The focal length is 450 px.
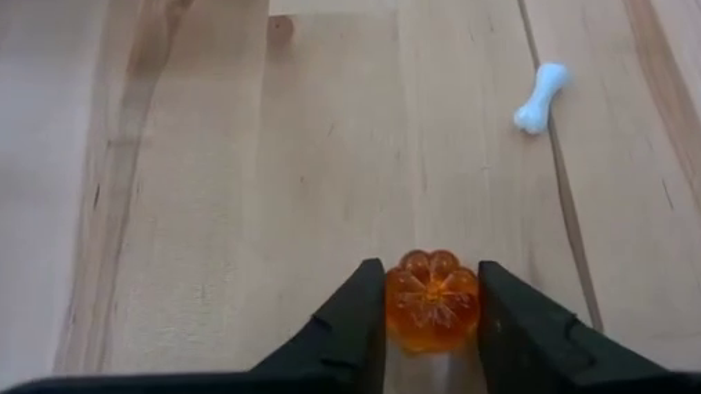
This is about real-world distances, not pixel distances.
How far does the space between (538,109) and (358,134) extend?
5.3 centimetres

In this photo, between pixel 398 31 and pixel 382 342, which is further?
pixel 398 31

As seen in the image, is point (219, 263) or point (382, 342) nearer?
point (382, 342)

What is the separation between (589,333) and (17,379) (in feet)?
0.411

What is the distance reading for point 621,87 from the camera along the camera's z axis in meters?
0.130

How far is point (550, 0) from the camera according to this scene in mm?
147

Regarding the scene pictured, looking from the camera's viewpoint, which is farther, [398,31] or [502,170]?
[398,31]

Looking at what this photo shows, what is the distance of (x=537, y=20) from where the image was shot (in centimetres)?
14.4

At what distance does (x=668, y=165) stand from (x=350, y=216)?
90 mm

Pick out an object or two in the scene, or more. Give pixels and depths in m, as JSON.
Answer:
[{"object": "small orange pumpkin", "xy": [432, 300], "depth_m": 0.099}, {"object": "white bone", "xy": [541, 97], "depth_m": 0.127}]

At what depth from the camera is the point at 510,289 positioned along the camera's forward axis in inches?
3.40

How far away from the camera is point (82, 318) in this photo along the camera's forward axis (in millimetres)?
115

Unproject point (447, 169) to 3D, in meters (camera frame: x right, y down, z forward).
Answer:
(0.027, -0.008, 0.124)

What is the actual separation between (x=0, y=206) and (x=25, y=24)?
0.229ft

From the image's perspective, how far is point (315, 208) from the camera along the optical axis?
0.122 metres

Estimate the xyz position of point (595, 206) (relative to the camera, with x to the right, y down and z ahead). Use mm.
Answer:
(66, 3, 115)

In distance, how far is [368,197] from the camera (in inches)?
4.81

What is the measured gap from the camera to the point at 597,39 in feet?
0.455
